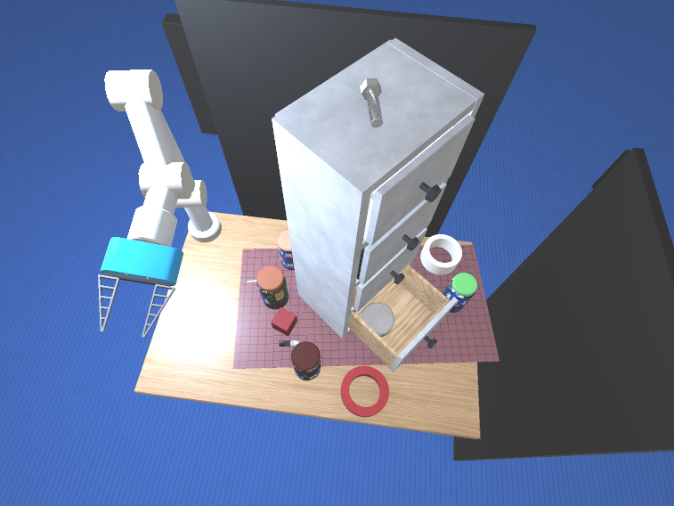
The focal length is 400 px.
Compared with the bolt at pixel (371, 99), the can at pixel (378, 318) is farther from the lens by 0.47 meters.
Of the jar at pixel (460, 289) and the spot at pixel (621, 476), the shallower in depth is the jar at pixel (460, 289).
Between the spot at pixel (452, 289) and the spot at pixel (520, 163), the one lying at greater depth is the spot at pixel (520, 163).
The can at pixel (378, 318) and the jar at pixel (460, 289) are 0.21 meters apart.
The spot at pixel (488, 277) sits 2.14 meters from the camera.
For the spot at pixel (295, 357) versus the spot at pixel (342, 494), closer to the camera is the spot at pixel (295, 357).
